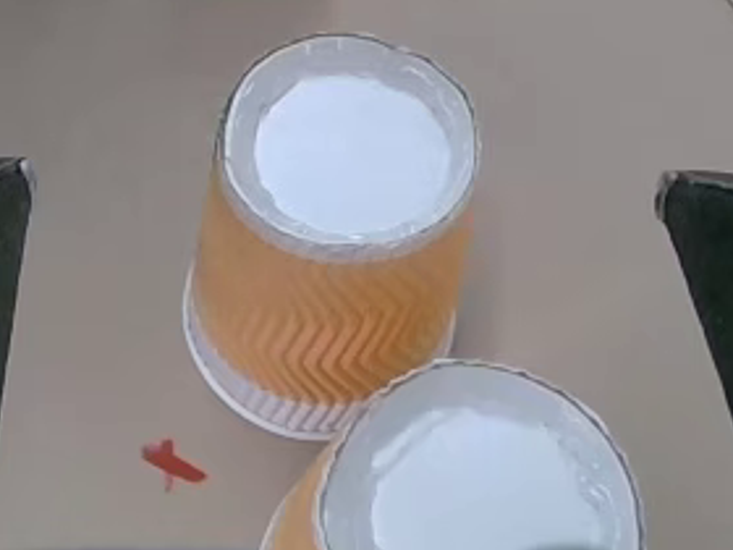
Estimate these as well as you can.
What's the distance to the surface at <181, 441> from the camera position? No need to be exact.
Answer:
27 centimetres
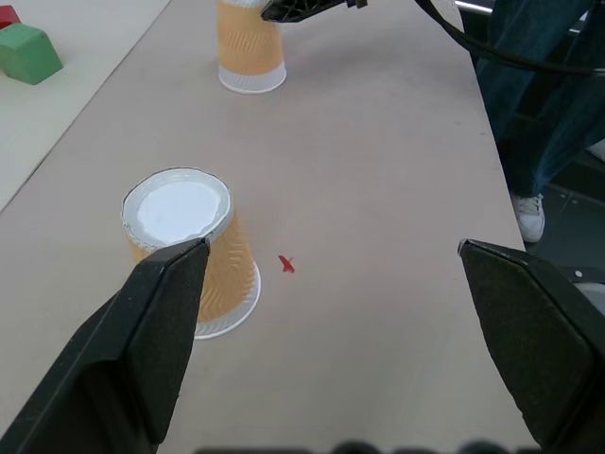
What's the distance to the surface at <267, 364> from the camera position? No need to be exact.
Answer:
22 centimetres
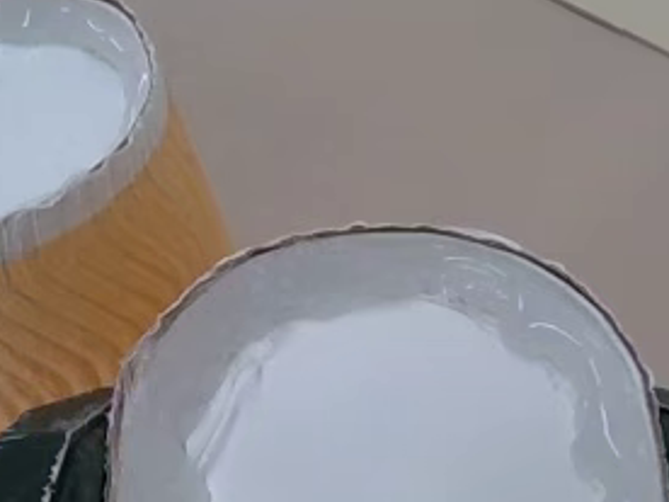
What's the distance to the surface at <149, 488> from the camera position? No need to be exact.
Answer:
8 centimetres
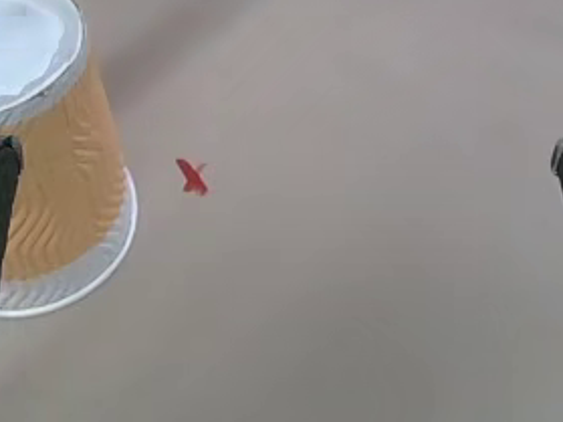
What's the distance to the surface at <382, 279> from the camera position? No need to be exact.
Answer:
26 centimetres
